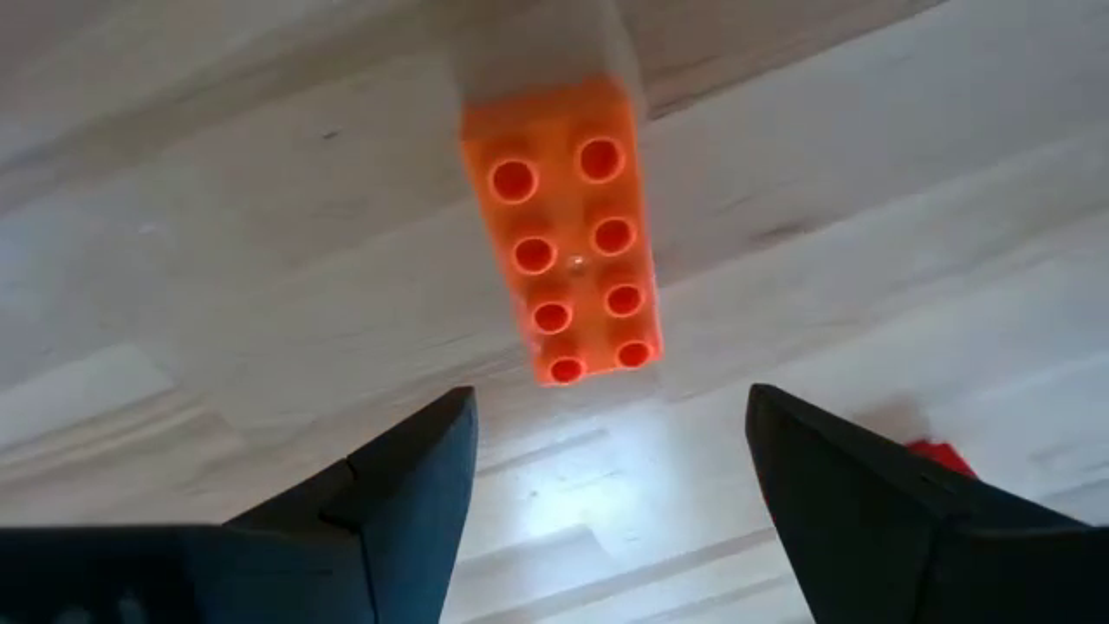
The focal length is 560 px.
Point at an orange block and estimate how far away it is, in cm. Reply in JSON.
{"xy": [564, 234], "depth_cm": 11.3}
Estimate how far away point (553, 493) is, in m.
0.199
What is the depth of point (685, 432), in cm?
18.8
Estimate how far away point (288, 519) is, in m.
0.060
